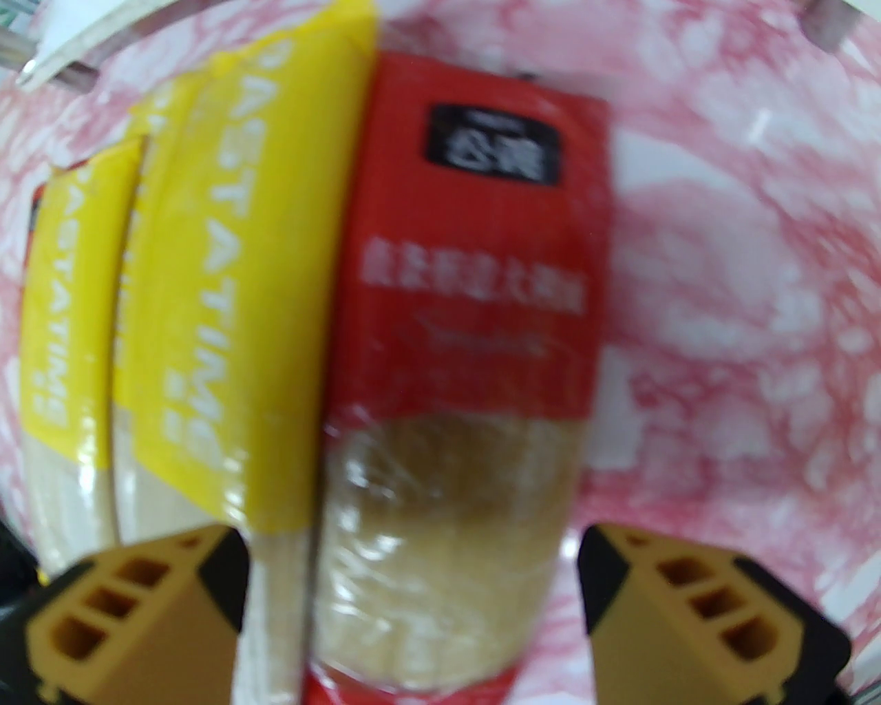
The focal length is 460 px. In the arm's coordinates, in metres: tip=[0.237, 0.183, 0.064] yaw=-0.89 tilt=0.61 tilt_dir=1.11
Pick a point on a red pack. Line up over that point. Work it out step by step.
Red pack: pixel (475, 250)
Spot straight below the gripper: (454, 516)
Error right in the image ≈ 0.007 m
Error up in the image ≈ 0.072 m
Image right, in the arm's axes = (cos(yaw), sin(yaw)) = (cos(-0.89), sin(-0.89)) = (0.629, -0.777)
Image up, in the arm's axes = (-sin(yaw), cos(yaw)) = (0.777, 0.629)
Move = error right · image right + error up · image up = 0.007 · (0.629, -0.777) + 0.072 · (0.777, 0.629) = (0.060, 0.040) m
New position = tip + move = (0.237, 0.183) + (0.060, 0.040) = (0.297, 0.223) m
Length of the move = √(0.060² + 0.040²) = 0.072 m
Lined up already (within 0.02 m)? 0.072 ≥ 0.02, so no
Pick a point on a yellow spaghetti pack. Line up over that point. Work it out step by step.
Yellow spaghetti pack: pixel (87, 202)
Spot straight below the gripper: (454, 516)
Error right in the image ≈ -0.159 m
Error up in the image ≈ 0.113 m
Image right, in the arm's axes = (cos(yaw), sin(yaw)) = (cos(-0.89), sin(-0.89)) = (0.629, -0.777)
Image up, in the arm's axes = (-sin(yaw), cos(yaw)) = (0.777, 0.629)
Move = error right · image right + error up · image up = -0.159 · (0.629, -0.777) + 0.113 · (0.777, 0.629) = (-0.012, 0.195) m
New position = tip + move = (0.237, 0.183) + (-0.012, 0.195) = (0.225, 0.378) m
Length of the move = √((-0.012)² + 0.195²) = 0.195 m
Lined up already (within 0.02 m)? 0.195 ≥ 0.02, so no
